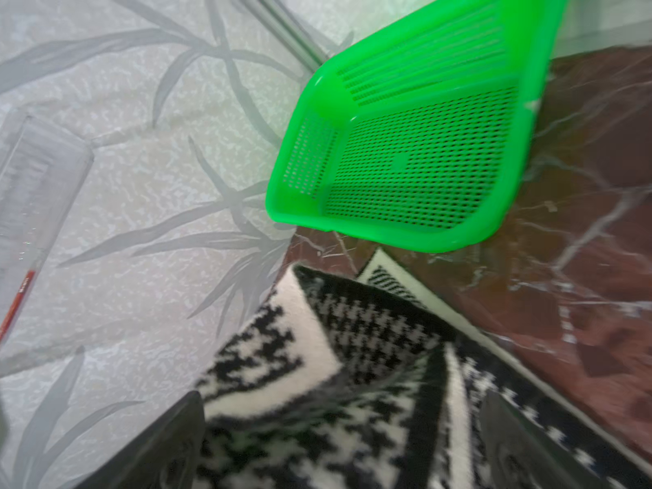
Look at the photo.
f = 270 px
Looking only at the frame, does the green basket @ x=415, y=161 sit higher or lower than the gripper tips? higher
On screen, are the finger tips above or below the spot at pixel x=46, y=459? above
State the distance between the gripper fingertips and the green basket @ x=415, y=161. 343 mm
